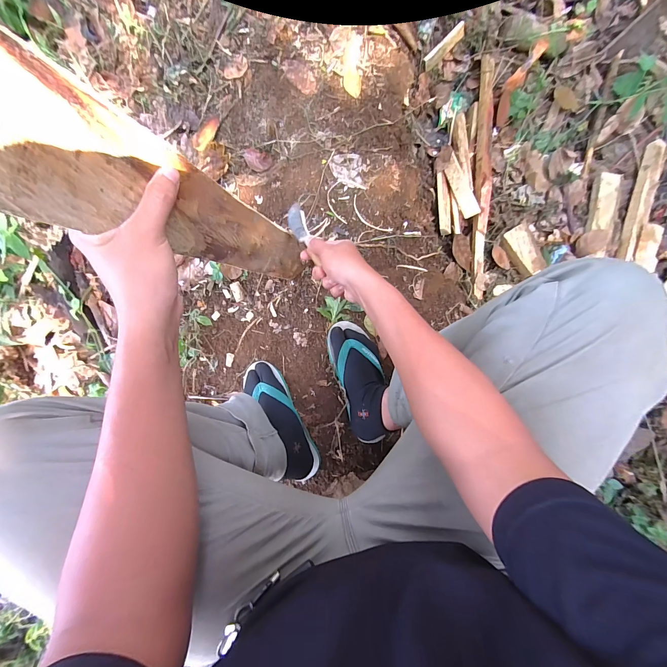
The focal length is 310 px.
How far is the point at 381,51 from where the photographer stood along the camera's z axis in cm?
73.0

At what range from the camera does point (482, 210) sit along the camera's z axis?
0.812 m

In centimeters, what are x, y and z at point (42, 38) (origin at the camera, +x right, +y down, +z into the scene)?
(-71.6, -72.5, 75.6)

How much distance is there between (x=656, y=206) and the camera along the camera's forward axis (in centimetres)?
92.7

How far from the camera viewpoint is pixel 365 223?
0.714m

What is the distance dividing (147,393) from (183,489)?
0.305ft

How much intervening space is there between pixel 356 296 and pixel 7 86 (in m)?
0.338

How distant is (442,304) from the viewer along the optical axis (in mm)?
752

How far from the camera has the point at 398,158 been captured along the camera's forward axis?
76.0 cm

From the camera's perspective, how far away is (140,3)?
744 millimetres

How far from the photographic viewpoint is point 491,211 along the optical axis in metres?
0.881

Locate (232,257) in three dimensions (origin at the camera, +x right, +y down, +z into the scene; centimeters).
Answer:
(-14.1, -10.7, 42.9)

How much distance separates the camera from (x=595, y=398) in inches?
10.97

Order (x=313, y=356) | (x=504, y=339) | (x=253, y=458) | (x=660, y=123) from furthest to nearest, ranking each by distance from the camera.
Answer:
(x=660, y=123) → (x=313, y=356) → (x=253, y=458) → (x=504, y=339)

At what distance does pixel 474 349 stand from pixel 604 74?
113.7cm

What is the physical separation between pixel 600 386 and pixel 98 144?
1.438 feet

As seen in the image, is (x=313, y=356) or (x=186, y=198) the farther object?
(x=313, y=356)

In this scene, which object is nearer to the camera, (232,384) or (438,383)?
(438,383)

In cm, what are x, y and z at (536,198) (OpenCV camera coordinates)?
(59.1, -39.1, 89.2)

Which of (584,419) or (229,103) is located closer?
(584,419)

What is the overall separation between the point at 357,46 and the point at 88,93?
0.780 metres

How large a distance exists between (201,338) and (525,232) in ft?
3.023

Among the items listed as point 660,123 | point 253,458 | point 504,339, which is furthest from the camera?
point 660,123
